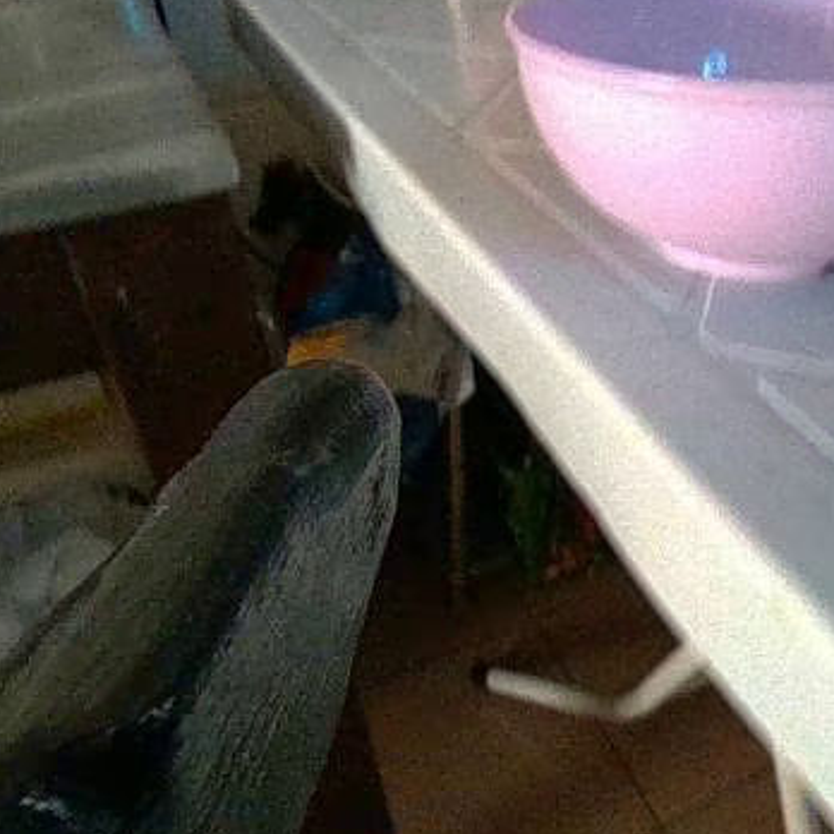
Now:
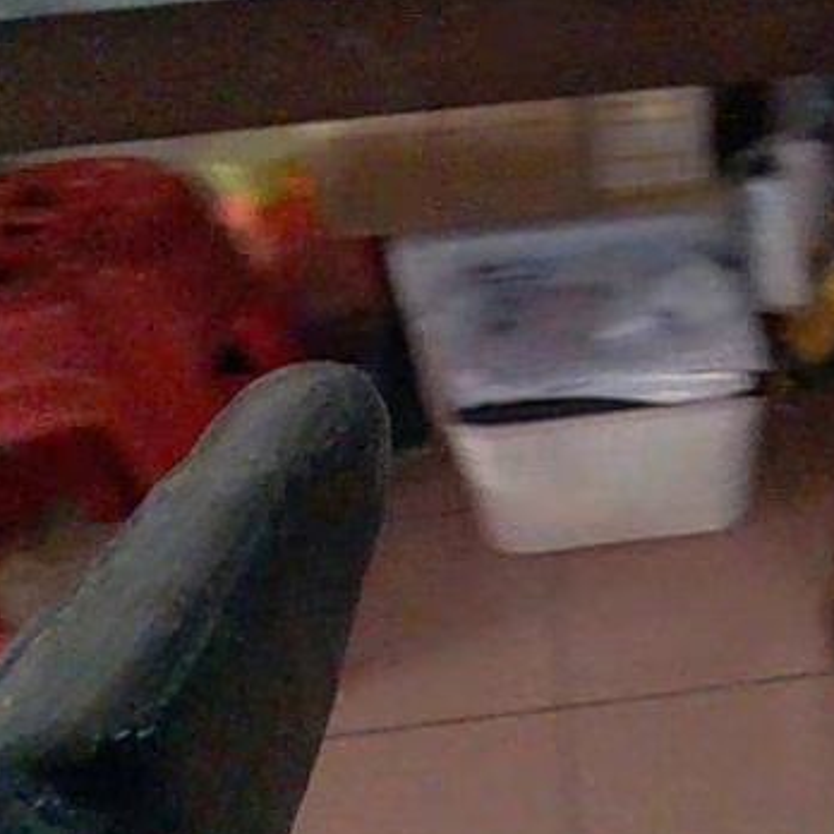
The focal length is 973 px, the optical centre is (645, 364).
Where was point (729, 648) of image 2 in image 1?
out of view
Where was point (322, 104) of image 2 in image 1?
out of view
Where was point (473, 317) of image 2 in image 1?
out of view
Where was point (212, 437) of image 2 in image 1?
on the gripper
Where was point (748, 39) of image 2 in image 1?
out of view
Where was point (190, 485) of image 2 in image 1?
on the gripper
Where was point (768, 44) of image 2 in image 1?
out of view
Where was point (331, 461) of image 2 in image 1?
on the gripper
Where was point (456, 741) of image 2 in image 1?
out of view
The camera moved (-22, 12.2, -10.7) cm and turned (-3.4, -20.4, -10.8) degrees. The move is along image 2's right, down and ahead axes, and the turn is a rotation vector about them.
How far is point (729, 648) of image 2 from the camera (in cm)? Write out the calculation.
Match in image 1: out of view, so can't triangulate
Estimated depth ≈ 95.1 cm
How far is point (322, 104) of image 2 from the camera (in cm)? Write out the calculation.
Match in image 1: out of view, so can't triangulate
Estimated depth ≈ 52.6 cm
